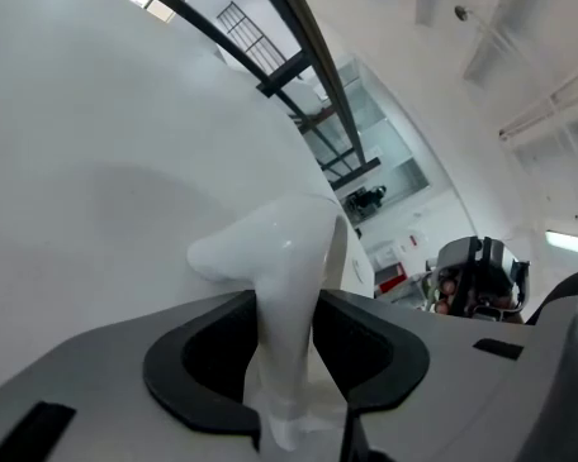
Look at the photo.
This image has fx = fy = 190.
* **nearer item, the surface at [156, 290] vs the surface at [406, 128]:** the surface at [156, 290]
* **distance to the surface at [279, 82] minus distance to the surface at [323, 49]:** 12 centimeters
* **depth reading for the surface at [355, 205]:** 726 centimeters
